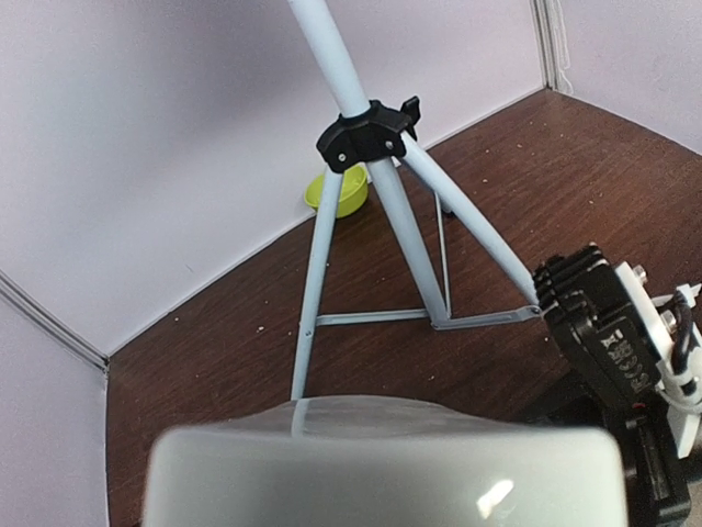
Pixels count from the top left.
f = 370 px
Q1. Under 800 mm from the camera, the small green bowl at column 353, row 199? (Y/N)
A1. Y

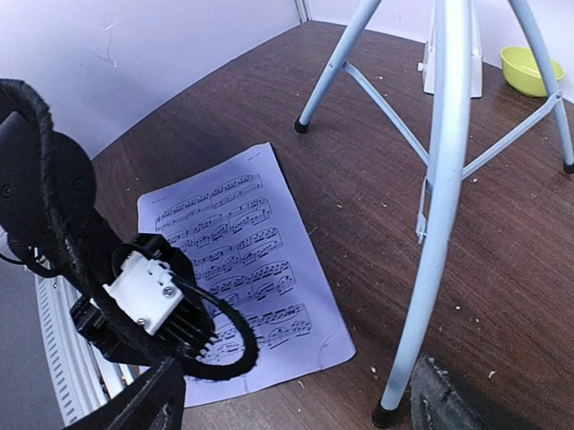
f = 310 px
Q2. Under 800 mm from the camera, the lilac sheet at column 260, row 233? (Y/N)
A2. Y

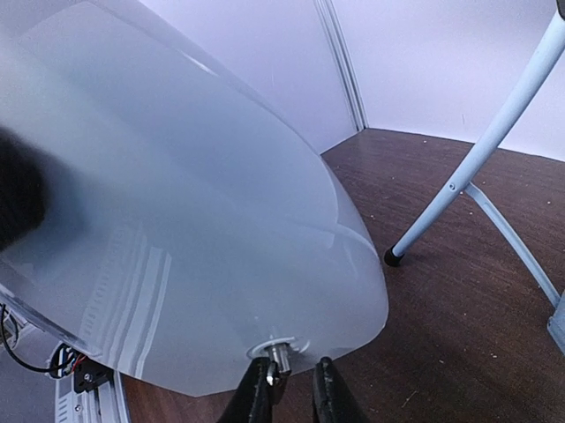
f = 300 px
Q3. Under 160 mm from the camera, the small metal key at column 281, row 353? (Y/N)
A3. Y

